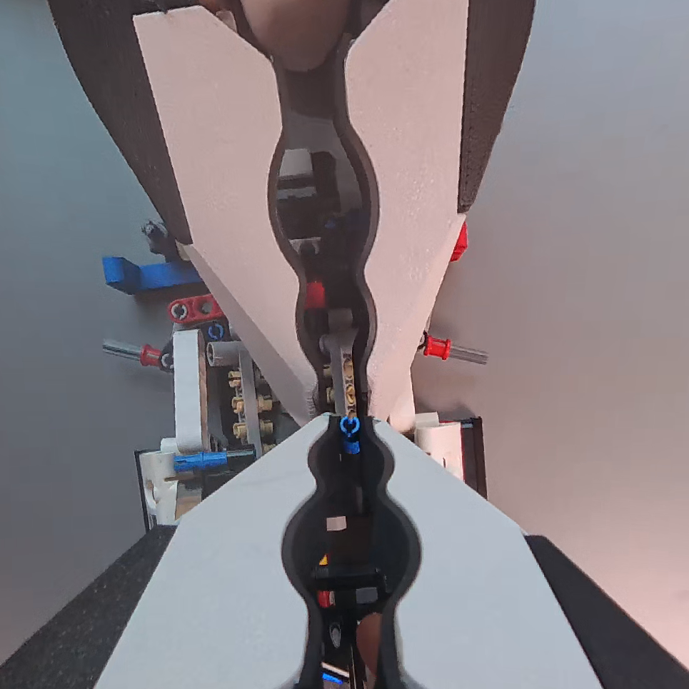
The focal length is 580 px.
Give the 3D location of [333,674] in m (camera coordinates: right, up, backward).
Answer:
(-0.003, -0.088, -0.136)

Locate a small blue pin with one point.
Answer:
(348, 428)

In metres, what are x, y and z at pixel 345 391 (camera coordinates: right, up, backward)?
(0.000, -0.015, -0.155)

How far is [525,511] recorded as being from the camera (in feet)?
0.685

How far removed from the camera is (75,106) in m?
0.230

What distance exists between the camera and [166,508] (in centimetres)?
16.1

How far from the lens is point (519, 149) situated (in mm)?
224

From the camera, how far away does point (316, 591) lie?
0.451 feet

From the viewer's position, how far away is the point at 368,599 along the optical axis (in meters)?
0.138

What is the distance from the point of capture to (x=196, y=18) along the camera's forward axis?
0.126 metres

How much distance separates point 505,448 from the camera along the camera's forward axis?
0.695 ft
